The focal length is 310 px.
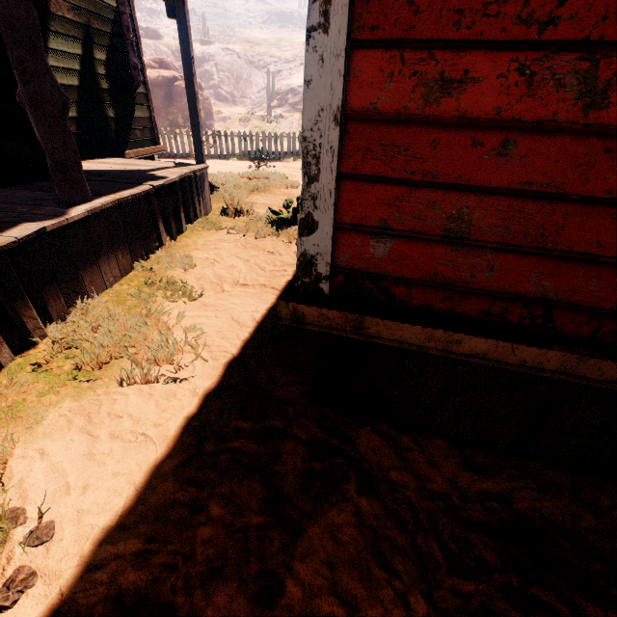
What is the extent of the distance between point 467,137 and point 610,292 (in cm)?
86

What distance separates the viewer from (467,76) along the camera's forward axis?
3.39 feet

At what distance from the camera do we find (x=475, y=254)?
4.32 ft

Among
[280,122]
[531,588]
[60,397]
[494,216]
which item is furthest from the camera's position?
[280,122]

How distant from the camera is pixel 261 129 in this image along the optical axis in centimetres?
2694

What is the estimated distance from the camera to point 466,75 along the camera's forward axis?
3.39 ft

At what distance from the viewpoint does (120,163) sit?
526cm

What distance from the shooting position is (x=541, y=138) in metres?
1.07

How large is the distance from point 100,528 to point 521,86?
8.34 ft

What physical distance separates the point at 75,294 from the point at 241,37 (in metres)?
81.6

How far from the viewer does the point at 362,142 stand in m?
1.21

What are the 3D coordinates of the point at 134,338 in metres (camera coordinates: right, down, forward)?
(-1.55, 0.27, 2.74)

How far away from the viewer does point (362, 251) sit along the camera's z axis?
1435mm

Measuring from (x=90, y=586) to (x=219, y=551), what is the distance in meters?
0.54

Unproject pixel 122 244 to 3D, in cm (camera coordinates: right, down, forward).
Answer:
(-219, -76, 364)

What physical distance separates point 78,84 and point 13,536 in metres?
6.39

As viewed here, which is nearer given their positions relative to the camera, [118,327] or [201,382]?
[201,382]

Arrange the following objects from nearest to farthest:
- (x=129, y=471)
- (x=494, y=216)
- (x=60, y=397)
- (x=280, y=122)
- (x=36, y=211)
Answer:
(x=494, y=216) < (x=129, y=471) < (x=60, y=397) < (x=36, y=211) < (x=280, y=122)

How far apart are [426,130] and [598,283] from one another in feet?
3.04

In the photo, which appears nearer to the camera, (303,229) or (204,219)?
(303,229)

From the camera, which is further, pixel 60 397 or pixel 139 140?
pixel 139 140

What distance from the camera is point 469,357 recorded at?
145cm

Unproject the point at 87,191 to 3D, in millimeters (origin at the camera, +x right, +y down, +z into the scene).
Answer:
(-2237, -1184, 3119)
